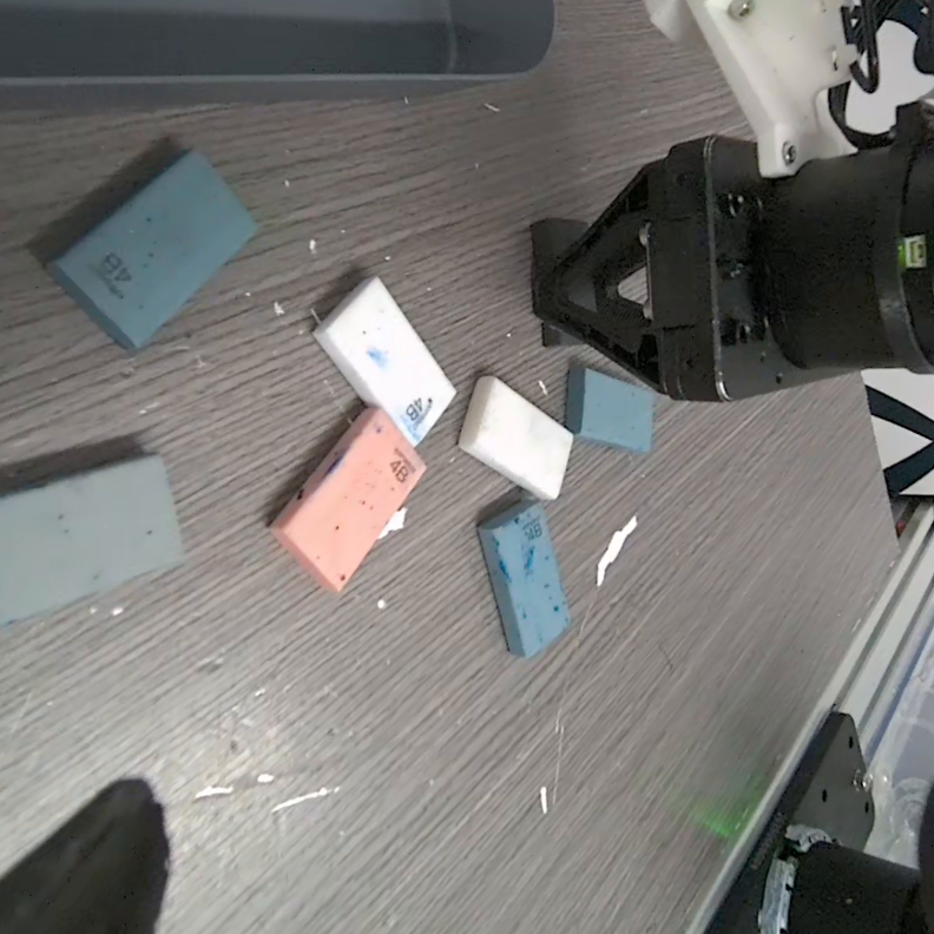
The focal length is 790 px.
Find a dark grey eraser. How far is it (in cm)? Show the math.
Position in the image: (54, 543)
Endpoints: (46, 484), (76, 600)
Span in the image = sqrt((76 - 46)^2 + (600 - 484)^2) = 120 px
True span ≈ 2.5 cm
Distance from the camera = focal length * true span / span in the image = 790 * 2.5 / 120 = 16.5 cm
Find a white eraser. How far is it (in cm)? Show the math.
Position in the image: (369, 341)
Endpoints: (342, 303), (435, 421)
Span in the image = sqrt((435 - 342)^2 + (421 - 303)^2) = 150 px
True span ≈ 4.6 cm
Distance from the camera = focal length * true span / span in the image = 790 * 4.6 / 150 = 24.2 cm
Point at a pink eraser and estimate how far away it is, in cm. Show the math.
Position in the image: (354, 493)
Endpoints: (302, 562), (405, 435)
Span in the image = sqrt((405 - 302)^2 + (562 - 435)^2) = 164 px
True span ≈ 4.7 cm
Distance from the camera = focal length * true span / span in the image = 790 * 4.7 / 164 = 22.6 cm
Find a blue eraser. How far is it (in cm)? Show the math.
Position in the image: (133, 273)
Endpoints: (88, 312), (231, 192)
Span in the image = sqrt((231 - 88)^2 + (312 - 192)^2) = 187 px
True span ≈ 4.6 cm
Distance from the camera = focal length * true span / span in the image = 790 * 4.6 / 187 = 19.4 cm
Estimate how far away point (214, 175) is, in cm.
20.2
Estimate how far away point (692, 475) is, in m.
0.38
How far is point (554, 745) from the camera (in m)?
0.29
